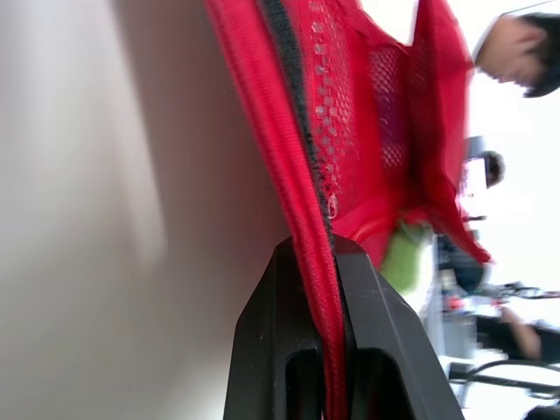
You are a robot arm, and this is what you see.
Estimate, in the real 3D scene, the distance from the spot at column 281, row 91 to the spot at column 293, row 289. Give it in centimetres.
3.6

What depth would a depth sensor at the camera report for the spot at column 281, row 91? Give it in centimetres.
6.2

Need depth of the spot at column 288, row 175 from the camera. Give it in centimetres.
6.1

